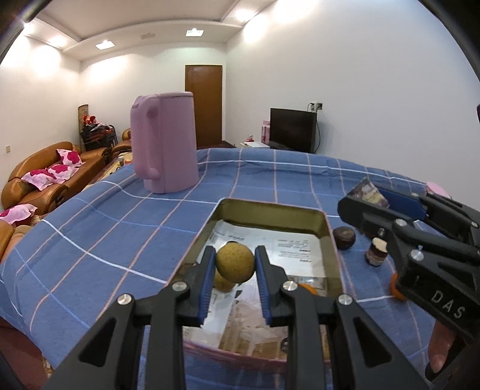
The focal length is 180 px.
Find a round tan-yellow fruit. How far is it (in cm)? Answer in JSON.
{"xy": [235, 262], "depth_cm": 10.7}
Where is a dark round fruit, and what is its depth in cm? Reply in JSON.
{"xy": [344, 237], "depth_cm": 22.5}
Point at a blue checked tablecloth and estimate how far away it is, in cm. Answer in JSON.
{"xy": [105, 222], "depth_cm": 26.6}
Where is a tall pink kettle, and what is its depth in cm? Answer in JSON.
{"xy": [165, 142], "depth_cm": 33.2}
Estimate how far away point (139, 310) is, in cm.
6.4
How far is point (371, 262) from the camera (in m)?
0.196
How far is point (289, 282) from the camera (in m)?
0.080
